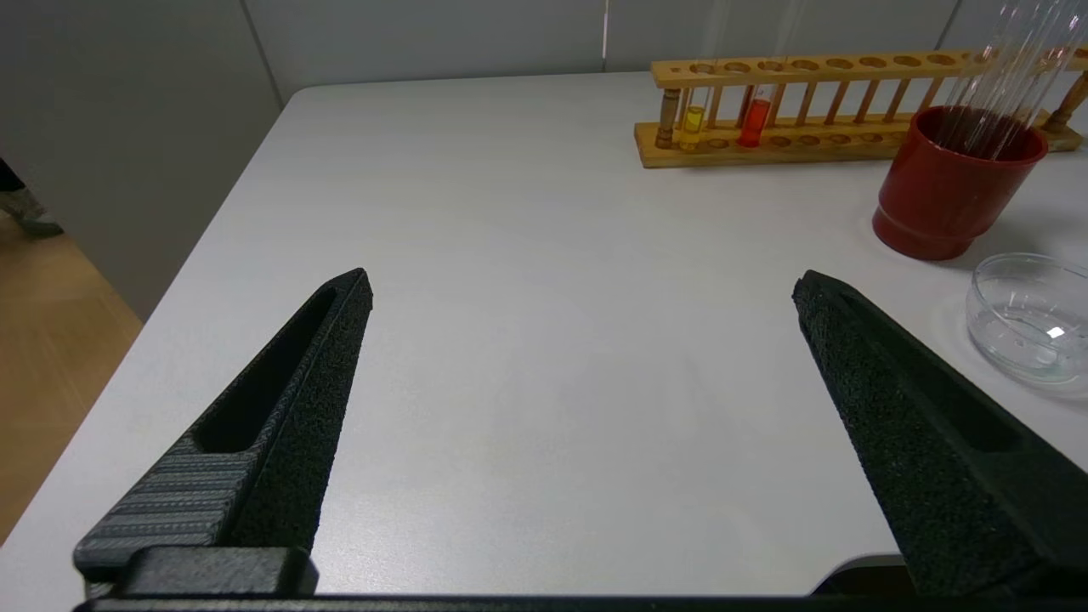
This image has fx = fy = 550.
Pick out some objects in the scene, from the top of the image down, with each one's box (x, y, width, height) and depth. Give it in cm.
test tube: [738, 0, 67, 147], 49.5 cm
test tube: [677, 0, 54, 152], 51.8 cm
wooden test tube rack: [635, 48, 453, 120], 51.6 cm
red cup: [872, 106, 176, 154], 38.2 cm
clear glass dish: [966, 253, 122, 137], 37.2 cm

